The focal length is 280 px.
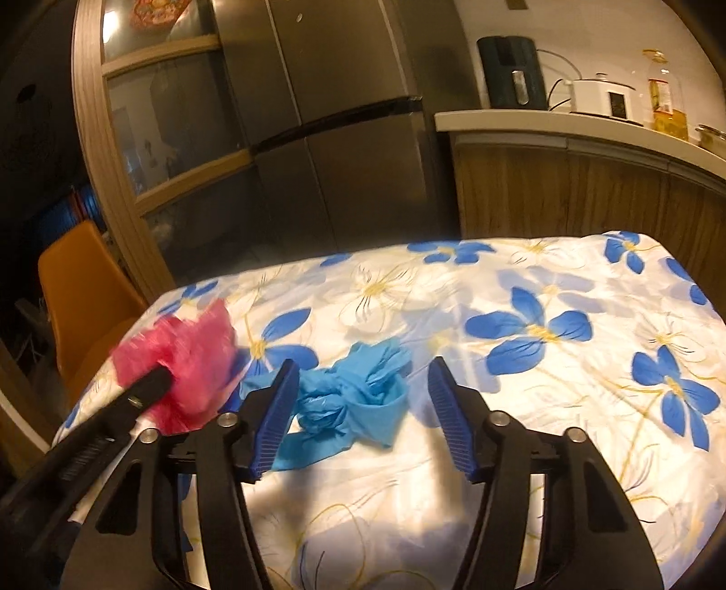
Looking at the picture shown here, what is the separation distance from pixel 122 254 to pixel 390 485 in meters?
1.036

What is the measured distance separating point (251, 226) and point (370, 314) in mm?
1062

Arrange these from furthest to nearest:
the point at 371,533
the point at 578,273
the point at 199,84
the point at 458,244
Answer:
the point at 199,84 > the point at 458,244 > the point at 578,273 > the point at 371,533

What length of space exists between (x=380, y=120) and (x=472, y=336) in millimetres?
608

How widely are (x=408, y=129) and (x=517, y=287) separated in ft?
1.695

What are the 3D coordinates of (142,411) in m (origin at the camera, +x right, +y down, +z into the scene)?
(-0.113, 0.059, 0.103)

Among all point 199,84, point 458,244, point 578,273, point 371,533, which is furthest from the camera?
point 199,84

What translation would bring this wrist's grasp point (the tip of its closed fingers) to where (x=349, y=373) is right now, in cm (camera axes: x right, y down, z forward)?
(-0.7, 0.1, 0.7)

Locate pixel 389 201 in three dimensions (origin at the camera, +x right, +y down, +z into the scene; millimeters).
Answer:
(76, -256, 718)

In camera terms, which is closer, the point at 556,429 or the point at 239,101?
the point at 556,429

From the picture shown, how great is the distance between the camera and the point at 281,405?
0.295ft

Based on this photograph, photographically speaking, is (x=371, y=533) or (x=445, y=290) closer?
(x=371, y=533)

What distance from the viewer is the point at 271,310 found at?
0.263m

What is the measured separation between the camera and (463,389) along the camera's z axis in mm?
93

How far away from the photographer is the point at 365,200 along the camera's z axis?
2.503 feet

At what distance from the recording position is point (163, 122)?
698mm

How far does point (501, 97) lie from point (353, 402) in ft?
3.327

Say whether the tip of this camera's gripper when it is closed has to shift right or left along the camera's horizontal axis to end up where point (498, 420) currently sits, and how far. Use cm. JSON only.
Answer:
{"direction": "right", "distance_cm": 4.1}

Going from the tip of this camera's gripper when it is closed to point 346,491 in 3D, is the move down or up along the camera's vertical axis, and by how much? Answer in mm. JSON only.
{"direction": "down", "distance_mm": 56}

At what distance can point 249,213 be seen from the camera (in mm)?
1089

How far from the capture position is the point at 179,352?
5.58 inches

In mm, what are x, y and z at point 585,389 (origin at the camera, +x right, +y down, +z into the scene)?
(129, 53, 116)

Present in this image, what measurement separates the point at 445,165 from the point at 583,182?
1.235ft

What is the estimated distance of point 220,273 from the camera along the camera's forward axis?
1.062 metres

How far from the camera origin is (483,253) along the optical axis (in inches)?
10.89

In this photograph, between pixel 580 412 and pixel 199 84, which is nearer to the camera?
pixel 580 412

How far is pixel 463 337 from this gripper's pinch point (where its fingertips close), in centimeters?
8.4
